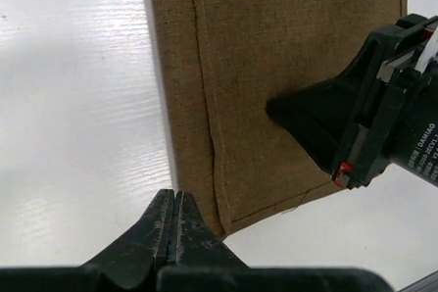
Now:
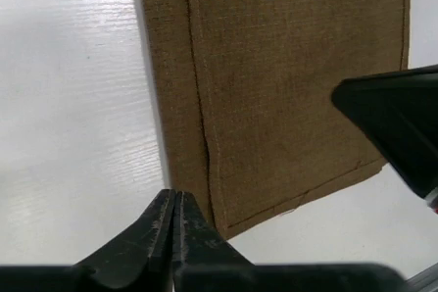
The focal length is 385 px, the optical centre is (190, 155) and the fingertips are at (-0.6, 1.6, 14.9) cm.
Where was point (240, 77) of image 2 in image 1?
[243, 80]
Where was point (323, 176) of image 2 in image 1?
[324, 176]
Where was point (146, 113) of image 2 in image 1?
[155, 111]
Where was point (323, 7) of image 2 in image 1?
[322, 15]
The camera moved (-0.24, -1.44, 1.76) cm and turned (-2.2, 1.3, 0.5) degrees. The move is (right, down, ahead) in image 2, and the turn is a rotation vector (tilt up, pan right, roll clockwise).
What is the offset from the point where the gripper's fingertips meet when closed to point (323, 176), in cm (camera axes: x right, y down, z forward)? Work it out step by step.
In image 1: (324, 176)
Lens distortion: small
Corrected for the turn = (324, 176) rotated by (2.2, -1.3, -0.5) degrees = (314, 160)
Disparity in y = 160 − 176 = -16 px
Pixels from centre = 160 − 155 = 5 px
Depth = (focal length × move down − pixels from centre × move ahead) ÷ disparity = (385 × (-1.44) − 5 × 1.76) ÷ (-16) = (-554.4 − 8.8) ÷ (-16) = -563.2 ÷ (-16) = 35.2 cm
Right of the camera = (x − centre x) × depth ÷ focal length = (323 − 190) × 35.2 ÷ 385 = 12.2 cm
Down from the camera = (y − centre y) × depth ÷ focal length = (176 − 155) × 35.2 ÷ 385 = 1.9 cm
From the fingertips = (right, down, depth) − fingertips = (12.2, 1.9, 35.2) − (-0.6, 1.6, 14.9) = (12.8, 0.3, 20.3) cm
If I closed now, would that point be between the fingertips? no
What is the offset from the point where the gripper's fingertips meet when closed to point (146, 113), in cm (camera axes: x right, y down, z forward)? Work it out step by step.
In image 1: (155, 111)
Lens distortion: small
Corrected for the turn = (155, 111) rotated by (2.2, -1.3, -0.5) degrees = (146, 96)
Disparity in y = 96 − 113 = -17 px
Pixels from centre = 96 − 155 = -59 px
Depth = (focal length × move down − pixels from centre × move ahead) ÷ disparity = (385 × (-1.44) − (-59) × 1.76) ÷ (-17) = (-554.4 − (-103.84)) ÷ (-17) = -450.56 ÷ (-17) = 26.5 cm
Right of the camera = (x − centre x) × depth ÷ focal length = (146 − 190) × 26.5 ÷ 385 = -3.0 cm
Down from the camera = (y − centre y) × depth ÷ focal length = (113 − 155) × 26.5 ÷ 385 = -2.9 cm
From the fingertips = (right, down, depth) − fingertips = (-3.0, -2.9, 26.5) − (-0.6, 1.6, 14.9) = (-2.4, -4.5, 11.6) cm
If I closed now, would that point be between the fingertips? no
